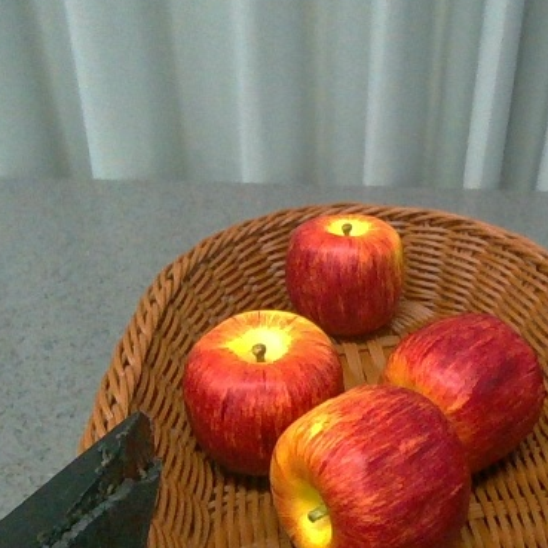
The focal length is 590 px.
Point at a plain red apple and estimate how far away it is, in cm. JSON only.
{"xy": [370, 475], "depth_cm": 19.2}
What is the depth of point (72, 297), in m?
0.426
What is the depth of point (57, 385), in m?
0.340
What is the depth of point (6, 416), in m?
0.316
